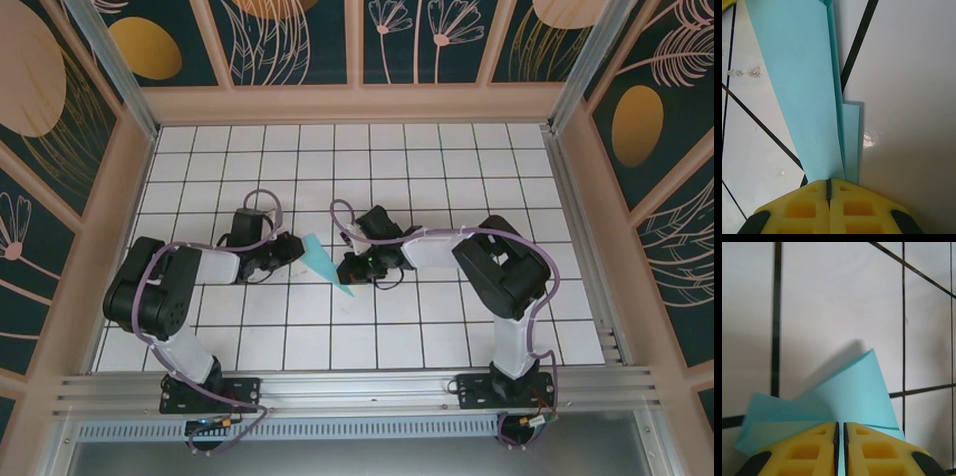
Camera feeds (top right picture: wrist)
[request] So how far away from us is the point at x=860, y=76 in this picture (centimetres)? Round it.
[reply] 8
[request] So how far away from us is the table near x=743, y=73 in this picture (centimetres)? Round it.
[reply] 13
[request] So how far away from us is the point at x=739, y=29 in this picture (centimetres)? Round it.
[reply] 12
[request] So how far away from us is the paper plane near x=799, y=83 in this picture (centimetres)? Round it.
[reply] 10
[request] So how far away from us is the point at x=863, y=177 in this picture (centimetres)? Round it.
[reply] 8
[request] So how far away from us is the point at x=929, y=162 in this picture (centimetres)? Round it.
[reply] 7
